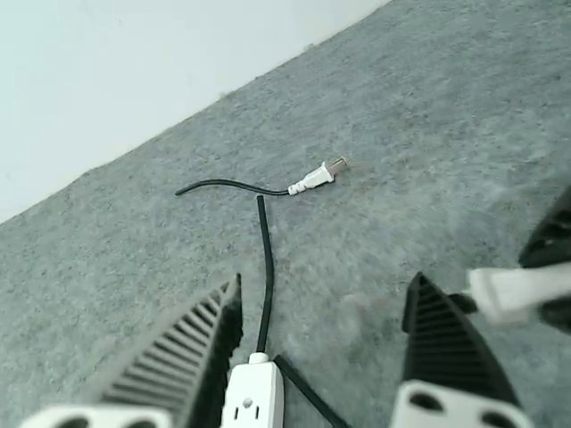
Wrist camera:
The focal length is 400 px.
From the viewpoint of this photo, the spot at column 33, row 26 is 384 millimeters away.
The spot at column 119, row 151 and the spot at column 547, row 231 are 475 millimeters apart.
The spot at column 119, row 151 is more remote from the camera than the spot at column 276, row 259 by 184 millimeters.
The z-distance from the camera to the spot at column 227, row 298 is 109 millimeters.
The spot at column 169, row 58 sits deeper in the scene than the spot at column 547, row 231, by 350 millimeters.
The distance separating the spot at column 33, row 26 and the spot at column 412, row 64 is roughly 366 millimeters.
By my estimate, the spot at column 412, row 64 is 392 millimeters from the camera.
